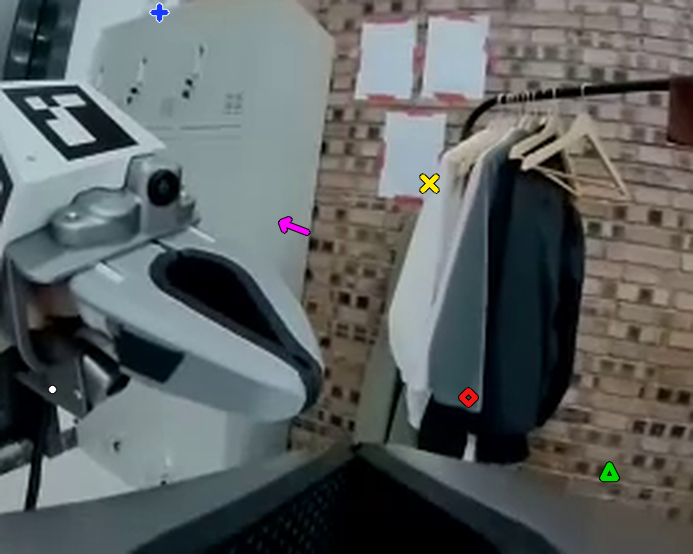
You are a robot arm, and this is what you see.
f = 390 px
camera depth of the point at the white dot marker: 0.183 m.
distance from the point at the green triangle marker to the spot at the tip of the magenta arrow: 1.413 m.
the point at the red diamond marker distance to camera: 0.710 m.
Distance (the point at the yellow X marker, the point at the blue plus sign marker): 1.142 m.
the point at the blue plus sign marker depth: 1.151 m.
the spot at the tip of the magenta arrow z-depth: 1.278 m.
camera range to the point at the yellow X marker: 1.269 m.
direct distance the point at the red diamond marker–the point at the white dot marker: 0.676 m.
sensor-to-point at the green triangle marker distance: 1.119 m.
